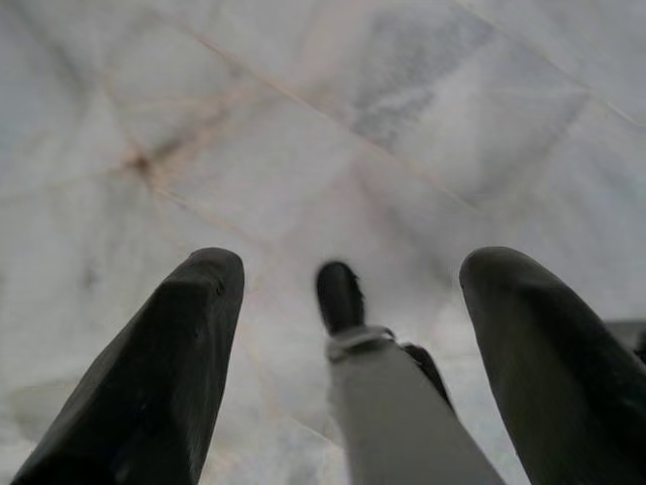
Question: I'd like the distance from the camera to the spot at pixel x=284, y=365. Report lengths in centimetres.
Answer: 67.7 cm

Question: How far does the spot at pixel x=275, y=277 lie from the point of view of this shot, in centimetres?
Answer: 66.9 cm

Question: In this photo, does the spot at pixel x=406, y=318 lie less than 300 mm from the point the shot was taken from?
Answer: No

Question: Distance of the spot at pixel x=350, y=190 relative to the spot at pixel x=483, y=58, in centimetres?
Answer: 29.1 cm

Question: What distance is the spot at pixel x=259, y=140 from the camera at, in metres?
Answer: 0.654 m

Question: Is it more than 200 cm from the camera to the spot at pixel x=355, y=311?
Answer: No

